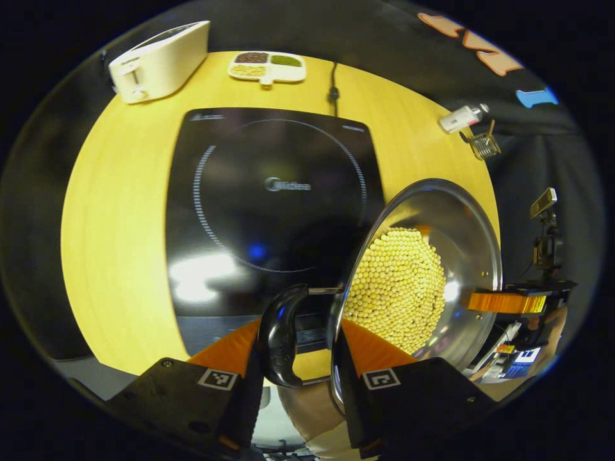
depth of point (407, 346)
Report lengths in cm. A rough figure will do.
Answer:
18cm.
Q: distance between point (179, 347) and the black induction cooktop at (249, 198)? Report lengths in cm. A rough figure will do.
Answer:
23cm.
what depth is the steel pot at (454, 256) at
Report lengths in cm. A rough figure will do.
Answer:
22cm.
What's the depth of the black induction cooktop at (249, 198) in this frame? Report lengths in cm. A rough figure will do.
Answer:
21cm.
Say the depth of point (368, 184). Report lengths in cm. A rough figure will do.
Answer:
26cm.
